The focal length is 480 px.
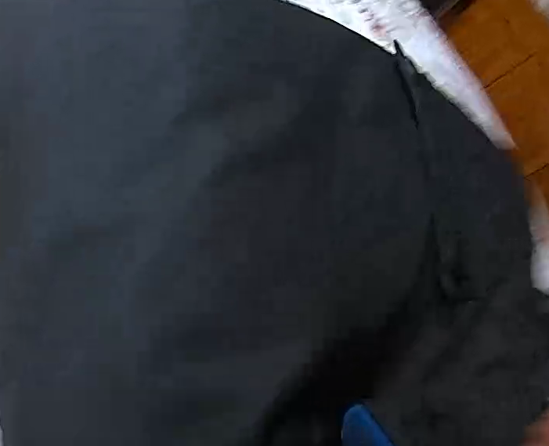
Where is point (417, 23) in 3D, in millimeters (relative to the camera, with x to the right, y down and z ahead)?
(255, -330, 738)

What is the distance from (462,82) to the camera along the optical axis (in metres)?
0.736

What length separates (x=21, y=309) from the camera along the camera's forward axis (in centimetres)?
12.2

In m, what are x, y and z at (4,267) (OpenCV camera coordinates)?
(-0.081, 0.012, 0.128)

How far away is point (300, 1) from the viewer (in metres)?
0.427

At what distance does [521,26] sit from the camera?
5.121ft

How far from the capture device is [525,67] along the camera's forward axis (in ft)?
5.160

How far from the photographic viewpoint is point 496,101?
1.671 metres

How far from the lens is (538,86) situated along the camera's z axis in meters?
1.543

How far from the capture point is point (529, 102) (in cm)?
157.6
